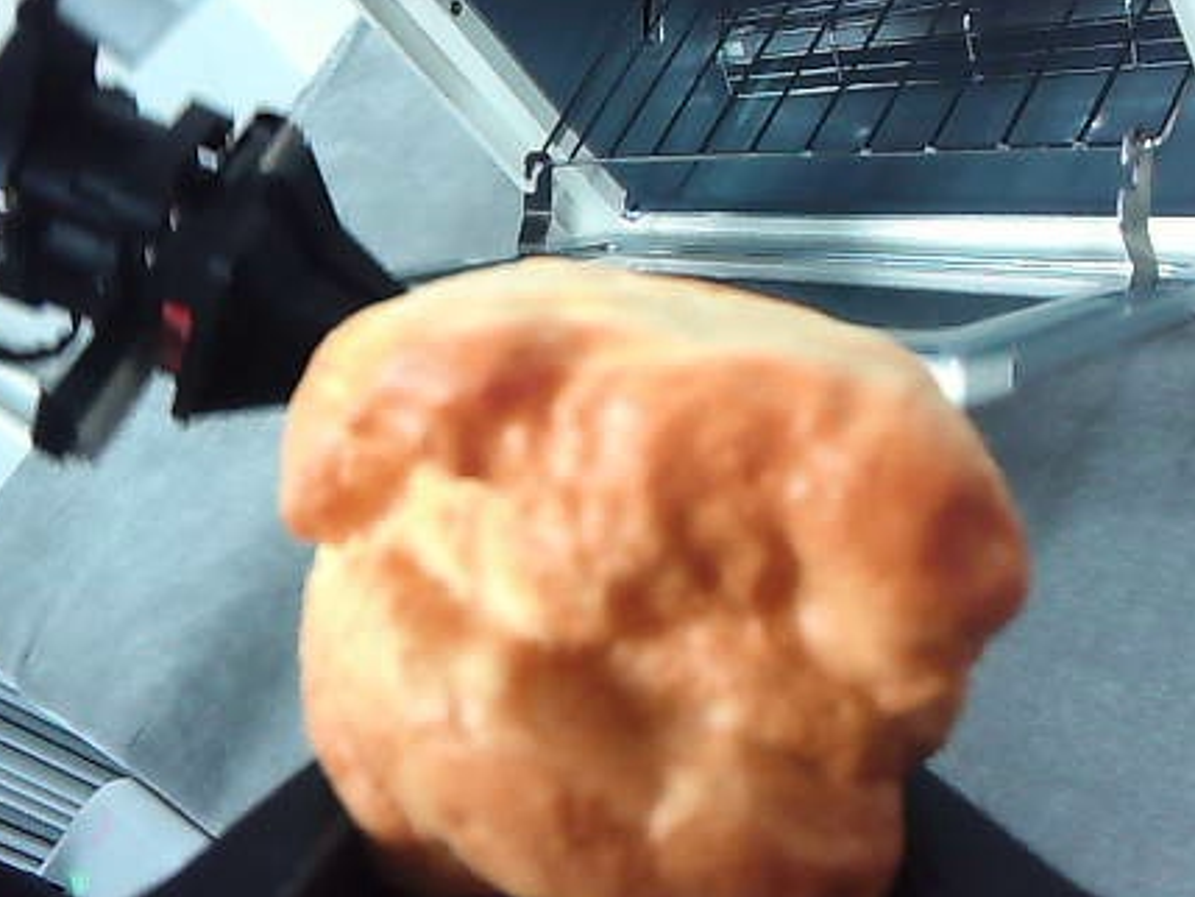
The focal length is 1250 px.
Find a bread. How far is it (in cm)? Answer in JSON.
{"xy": [639, 597], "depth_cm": 7.6}
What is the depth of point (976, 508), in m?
0.08
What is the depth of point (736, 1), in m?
0.53
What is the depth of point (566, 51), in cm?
50.4
